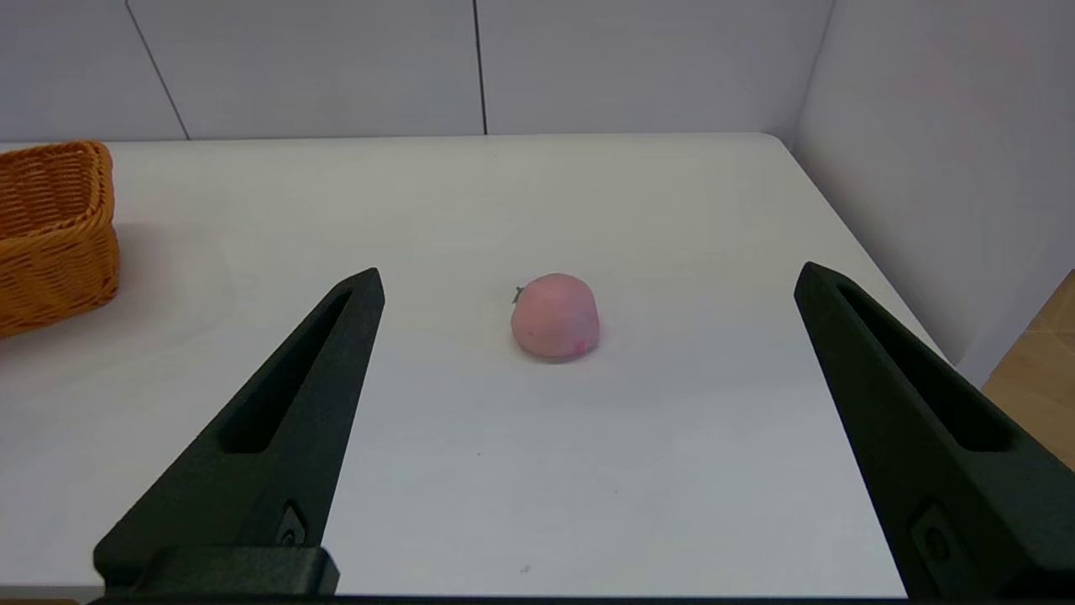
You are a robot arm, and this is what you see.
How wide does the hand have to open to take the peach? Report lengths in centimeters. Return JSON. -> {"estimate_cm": 5.6}
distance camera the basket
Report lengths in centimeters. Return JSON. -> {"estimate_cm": 38.1}
